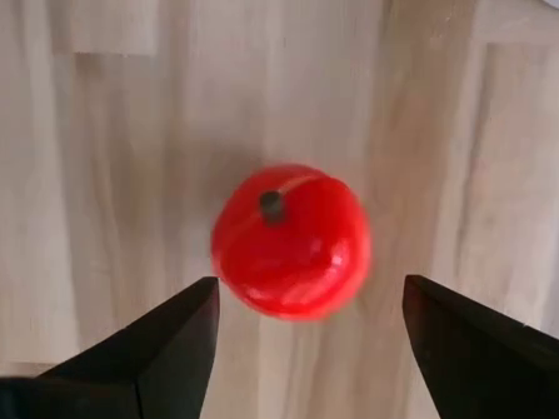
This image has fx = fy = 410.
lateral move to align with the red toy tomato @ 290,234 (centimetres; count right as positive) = -0.6
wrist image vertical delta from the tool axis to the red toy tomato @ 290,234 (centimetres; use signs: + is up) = +0.7
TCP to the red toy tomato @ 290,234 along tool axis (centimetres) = 2.4
